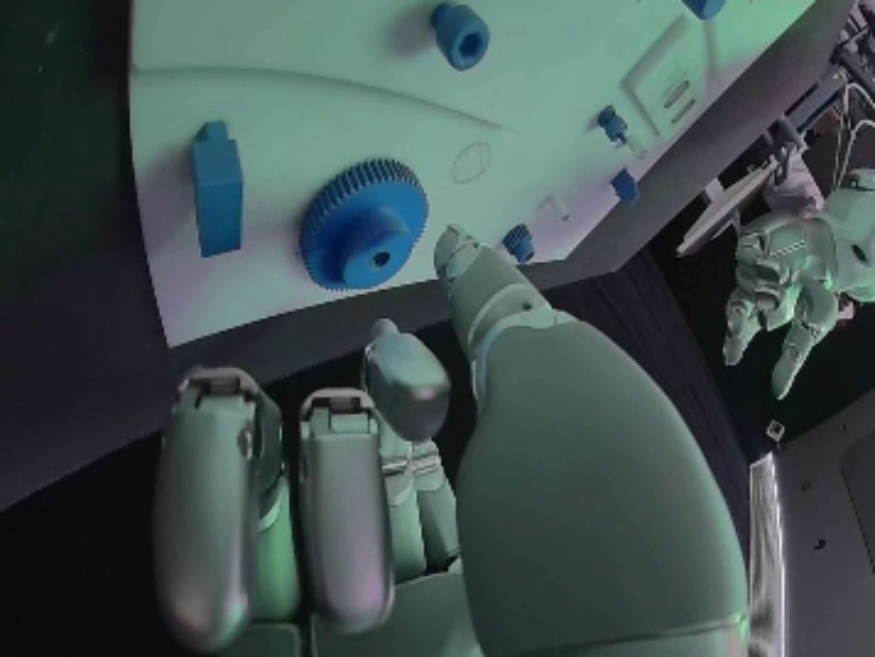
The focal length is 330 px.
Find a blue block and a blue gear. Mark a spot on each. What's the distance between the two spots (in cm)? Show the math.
Blue block: at (216, 158), depth ~ 6.4 cm
Blue gear: at (359, 231), depth ~ 12.5 cm
Offset across the image ~ 2.1 cm
Depth offset = 12.5 - 6.4 = 6.1 cm
Distance = sqrt(offset across the image**2 + depth offset**2) = sqrt(2.1**2 + 6.1**2) = 6.5 cm
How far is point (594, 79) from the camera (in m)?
0.147
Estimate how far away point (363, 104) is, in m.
0.098
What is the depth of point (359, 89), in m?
0.092
